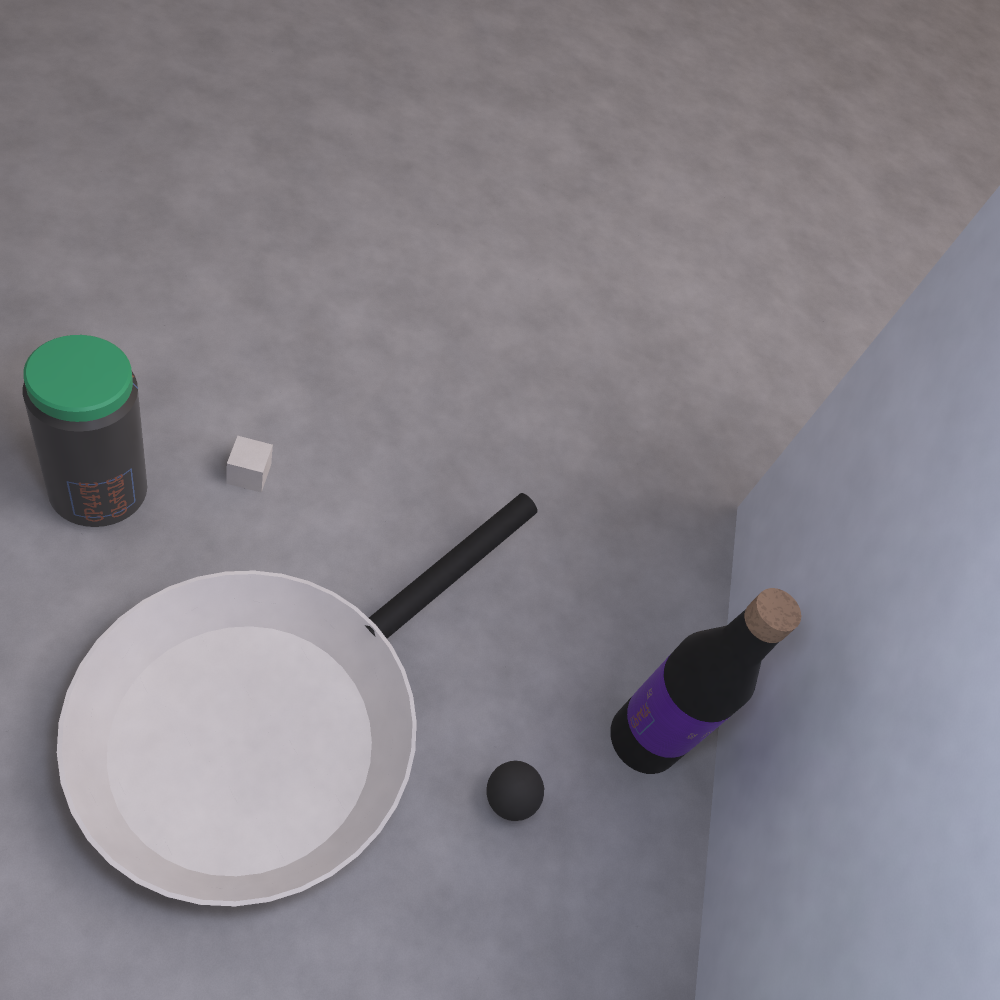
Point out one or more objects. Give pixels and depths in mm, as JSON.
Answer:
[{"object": "ball", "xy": [515, 790], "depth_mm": 694}, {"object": "pan", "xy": [248, 729], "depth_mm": 709}]

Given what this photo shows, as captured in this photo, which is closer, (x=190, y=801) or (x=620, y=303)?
(x=190, y=801)

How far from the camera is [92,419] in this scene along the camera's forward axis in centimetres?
66.3

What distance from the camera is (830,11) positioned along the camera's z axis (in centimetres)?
158.6

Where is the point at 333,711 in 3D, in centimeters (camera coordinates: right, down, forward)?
(-12.6, 16.0, 73.2)

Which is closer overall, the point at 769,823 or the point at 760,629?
the point at 760,629

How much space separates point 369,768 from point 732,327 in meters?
0.654

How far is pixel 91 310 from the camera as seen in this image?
88.9 centimetres

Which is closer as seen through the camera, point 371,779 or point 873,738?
point 873,738

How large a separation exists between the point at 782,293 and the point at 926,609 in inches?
26.65

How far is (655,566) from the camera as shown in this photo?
884 mm

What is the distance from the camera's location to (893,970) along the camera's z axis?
47.7cm

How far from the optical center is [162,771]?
679 millimetres

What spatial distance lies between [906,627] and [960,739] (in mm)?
96

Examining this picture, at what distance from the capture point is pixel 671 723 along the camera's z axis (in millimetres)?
696

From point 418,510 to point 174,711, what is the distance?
267 millimetres

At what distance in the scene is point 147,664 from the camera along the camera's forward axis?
71.6 cm

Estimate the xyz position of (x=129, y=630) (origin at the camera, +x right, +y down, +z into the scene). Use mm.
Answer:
(-267, 94, 696)
